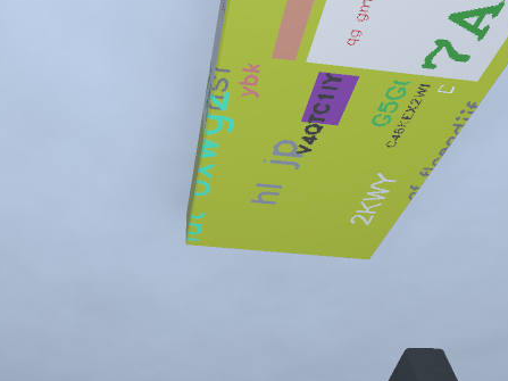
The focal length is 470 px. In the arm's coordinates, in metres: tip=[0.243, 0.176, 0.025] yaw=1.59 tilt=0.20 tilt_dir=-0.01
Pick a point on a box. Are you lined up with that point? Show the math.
Box: at (343, 100)
Spot straight below the gripper: (190, 74)
Error right in the picture ≈ 0.053 m
Error up in the picture ≈ 0.005 m, ignoring height (the point only appears below the landing spot because of the viewpoint)
Picture right, in the arm's axes = (cos(yaw), sin(yaw)) = (cos(1.59), sin(1.59)) = (-0.019, 1.000)
Picture up, in the arm's axes = (-sin(yaw), cos(yaw)) = (-1.000, -0.019)
Move = error right × picture right + error up × picture up = 0.053 × (-0.019, 1.000) + 0.005 × (-1.000, -0.019) = (-0.006, 0.053) m
New position = tip + move = (0.243, 0.176) + (-0.006, 0.053) = (0.237, 0.229) m
Length of the move = √((-0.006)² + 0.053²) = 0.053 m
Lined up (within 0.02 m)? 0.053 ≥ 0.02, so no
